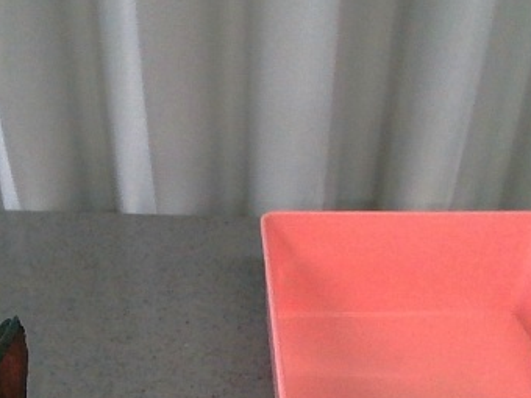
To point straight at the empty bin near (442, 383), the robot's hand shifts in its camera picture down.
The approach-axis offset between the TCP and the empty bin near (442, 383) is 27 centimeters.
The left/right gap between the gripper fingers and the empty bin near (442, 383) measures 16 centimeters right.
